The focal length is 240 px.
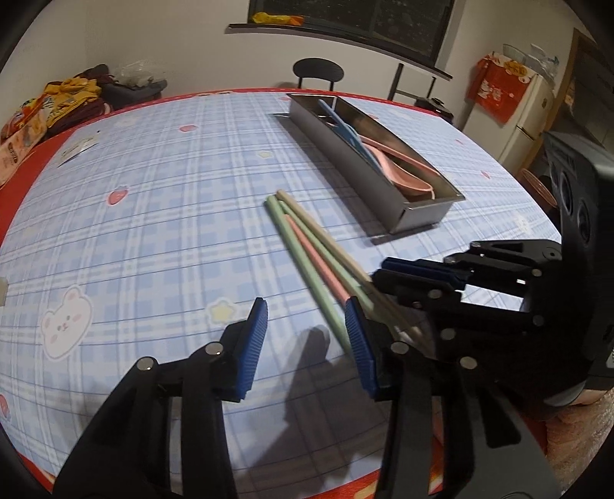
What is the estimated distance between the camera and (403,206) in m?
0.18

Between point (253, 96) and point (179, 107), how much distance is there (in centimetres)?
15.4

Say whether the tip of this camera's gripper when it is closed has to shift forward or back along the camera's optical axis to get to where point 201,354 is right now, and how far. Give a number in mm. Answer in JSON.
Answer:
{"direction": "back", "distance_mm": 58}

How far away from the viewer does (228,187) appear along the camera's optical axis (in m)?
0.21

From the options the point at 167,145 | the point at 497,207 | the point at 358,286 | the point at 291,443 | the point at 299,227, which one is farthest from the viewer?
the point at 497,207

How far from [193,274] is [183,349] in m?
0.05

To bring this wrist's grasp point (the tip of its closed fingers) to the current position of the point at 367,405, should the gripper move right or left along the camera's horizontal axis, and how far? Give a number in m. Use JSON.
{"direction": "right", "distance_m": 0.035}

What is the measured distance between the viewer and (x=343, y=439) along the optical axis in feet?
0.32

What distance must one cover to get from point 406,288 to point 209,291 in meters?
0.12

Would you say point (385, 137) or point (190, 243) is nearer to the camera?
point (190, 243)

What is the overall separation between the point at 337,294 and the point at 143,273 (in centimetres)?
14.1

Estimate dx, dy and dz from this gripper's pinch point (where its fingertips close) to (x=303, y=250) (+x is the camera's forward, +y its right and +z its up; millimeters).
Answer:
(46, -2, 32)

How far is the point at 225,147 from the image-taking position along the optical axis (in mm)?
259

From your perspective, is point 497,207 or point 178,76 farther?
point 178,76

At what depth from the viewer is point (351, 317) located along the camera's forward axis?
0.341 feet

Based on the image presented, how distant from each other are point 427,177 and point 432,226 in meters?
0.06

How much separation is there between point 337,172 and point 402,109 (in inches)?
18.95

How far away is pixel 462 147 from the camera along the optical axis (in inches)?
17.95

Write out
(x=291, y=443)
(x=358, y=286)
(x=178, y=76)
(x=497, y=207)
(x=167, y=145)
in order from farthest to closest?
(x=178, y=76), (x=497, y=207), (x=167, y=145), (x=358, y=286), (x=291, y=443)

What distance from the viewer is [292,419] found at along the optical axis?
0.10m

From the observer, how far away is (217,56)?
0.82 meters

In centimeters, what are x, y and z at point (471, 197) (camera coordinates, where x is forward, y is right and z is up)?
(29.3, 25.0, 7.4)

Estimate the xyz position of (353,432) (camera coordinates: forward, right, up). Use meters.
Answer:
(0.101, 0.026, -0.105)

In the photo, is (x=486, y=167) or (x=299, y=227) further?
(x=486, y=167)

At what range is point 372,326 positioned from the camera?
0.09m

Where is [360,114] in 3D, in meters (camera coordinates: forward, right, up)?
(0.312, 0.080, 0.198)

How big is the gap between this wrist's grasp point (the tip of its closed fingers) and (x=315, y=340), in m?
0.02
